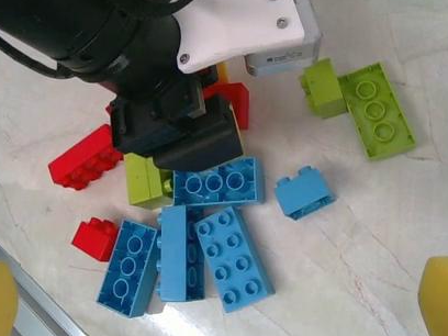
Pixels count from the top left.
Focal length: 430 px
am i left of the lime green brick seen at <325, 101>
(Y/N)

Y.

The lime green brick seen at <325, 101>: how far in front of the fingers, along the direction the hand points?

Approximately 19.5 cm.

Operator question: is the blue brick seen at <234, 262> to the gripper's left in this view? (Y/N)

N.

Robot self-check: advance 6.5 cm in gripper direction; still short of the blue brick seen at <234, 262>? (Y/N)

Y.

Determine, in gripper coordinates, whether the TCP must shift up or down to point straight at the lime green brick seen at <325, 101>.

Down.

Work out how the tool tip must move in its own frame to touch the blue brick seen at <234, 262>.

Right by 1.5 cm, down by 14.0 cm, forward by 14.7 cm.

